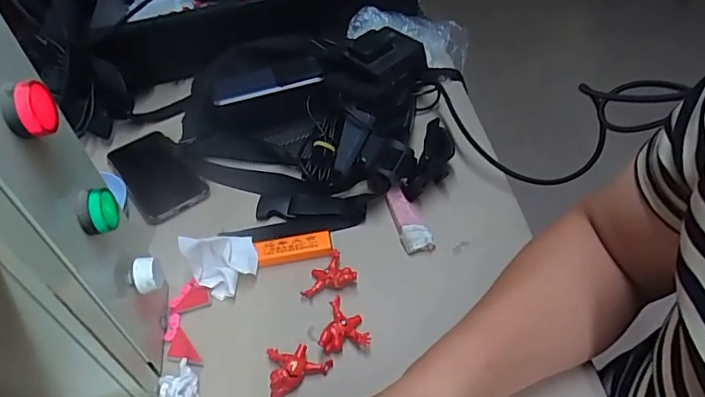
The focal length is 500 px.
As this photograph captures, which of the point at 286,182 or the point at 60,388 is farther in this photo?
the point at 286,182

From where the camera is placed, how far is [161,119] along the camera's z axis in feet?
2.070

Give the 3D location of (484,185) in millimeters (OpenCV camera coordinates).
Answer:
(131, -13, 499)

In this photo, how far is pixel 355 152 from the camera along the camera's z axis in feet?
1.622

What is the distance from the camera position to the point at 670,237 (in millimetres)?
295

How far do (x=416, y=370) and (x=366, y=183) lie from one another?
239mm

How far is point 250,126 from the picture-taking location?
57.4 cm

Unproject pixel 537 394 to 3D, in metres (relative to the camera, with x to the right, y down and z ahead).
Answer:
(0.128, 0.136, 0.348)

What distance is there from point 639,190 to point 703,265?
3.30 inches

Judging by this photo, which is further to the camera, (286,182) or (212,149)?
(212,149)

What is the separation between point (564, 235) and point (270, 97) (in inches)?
13.53

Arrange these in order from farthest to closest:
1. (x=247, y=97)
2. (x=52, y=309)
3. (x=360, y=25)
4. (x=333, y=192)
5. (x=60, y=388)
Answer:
(x=360, y=25)
(x=247, y=97)
(x=333, y=192)
(x=60, y=388)
(x=52, y=309)

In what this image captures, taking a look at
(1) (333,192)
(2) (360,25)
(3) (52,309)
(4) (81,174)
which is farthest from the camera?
(2) (360,25)

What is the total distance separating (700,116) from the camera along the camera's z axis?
26.9 centimetres

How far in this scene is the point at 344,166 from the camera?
0.491 meters

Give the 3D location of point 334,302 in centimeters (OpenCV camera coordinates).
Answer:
(-1.5, 8.4, 41.0)

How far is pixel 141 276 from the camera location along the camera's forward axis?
0.355m

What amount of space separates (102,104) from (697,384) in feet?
2.083

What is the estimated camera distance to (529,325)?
319 mm

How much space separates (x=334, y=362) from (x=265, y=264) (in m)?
0.112

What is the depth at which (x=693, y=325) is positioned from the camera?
24.1 centimetres

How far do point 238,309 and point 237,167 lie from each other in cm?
17.9

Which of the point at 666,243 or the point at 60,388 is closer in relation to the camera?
the point at 666,243
